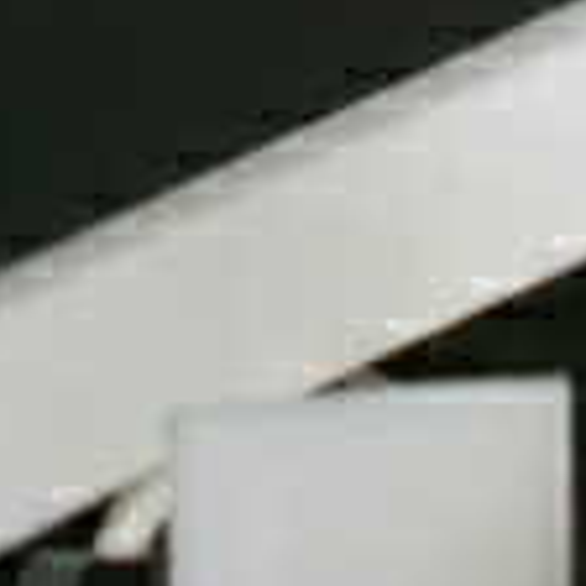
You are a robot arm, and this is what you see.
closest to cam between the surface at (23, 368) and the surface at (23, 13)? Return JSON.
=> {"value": "surface at (23, 368)"}
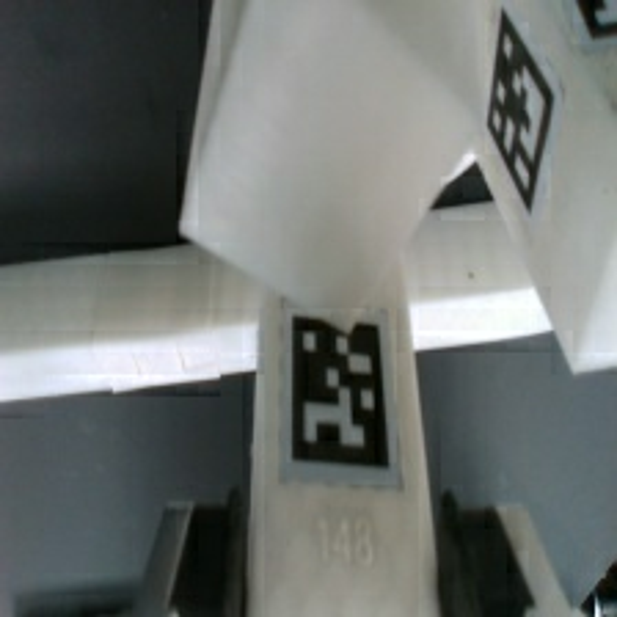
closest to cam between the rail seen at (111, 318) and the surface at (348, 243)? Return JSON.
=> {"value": "surface at (348, 243)"}
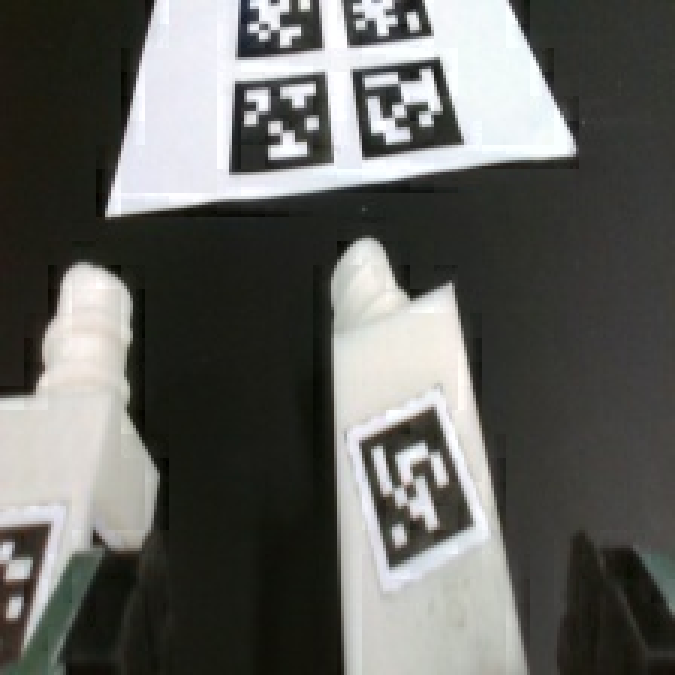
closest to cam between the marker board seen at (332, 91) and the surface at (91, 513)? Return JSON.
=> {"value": "surface at (91, 513)"}
